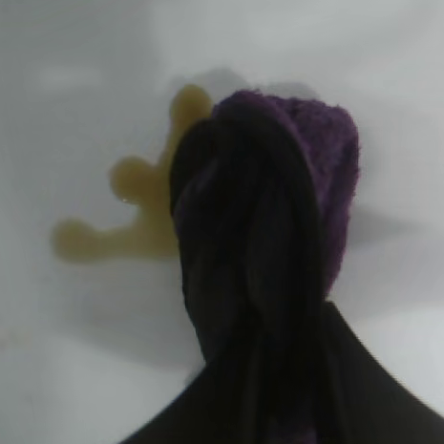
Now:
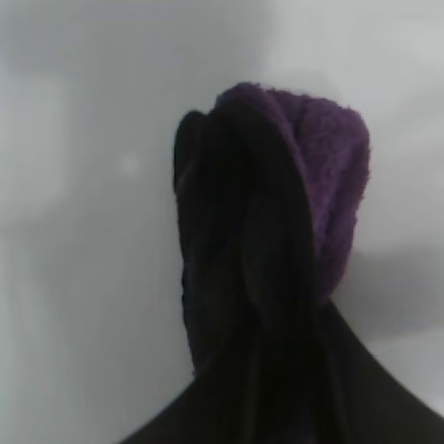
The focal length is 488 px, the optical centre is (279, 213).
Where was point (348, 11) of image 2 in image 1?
out of view
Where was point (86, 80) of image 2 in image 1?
out of view
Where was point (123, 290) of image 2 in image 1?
[156, 139]
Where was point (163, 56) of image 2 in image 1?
out of view
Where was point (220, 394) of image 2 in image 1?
on the gripper
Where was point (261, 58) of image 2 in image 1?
out of view
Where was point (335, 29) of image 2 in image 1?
out of view
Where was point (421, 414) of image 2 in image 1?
on the gripper
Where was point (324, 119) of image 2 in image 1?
moved
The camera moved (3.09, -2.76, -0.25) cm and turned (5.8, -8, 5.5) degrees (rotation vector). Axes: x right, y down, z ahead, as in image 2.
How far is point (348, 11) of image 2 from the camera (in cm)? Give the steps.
In image 1: out of view, so can't triangulate
Depth by eye: about 13.6 cm
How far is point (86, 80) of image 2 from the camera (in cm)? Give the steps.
In image 1: out of view, so can't triangulate
Depth by eye: about 15.0 cm
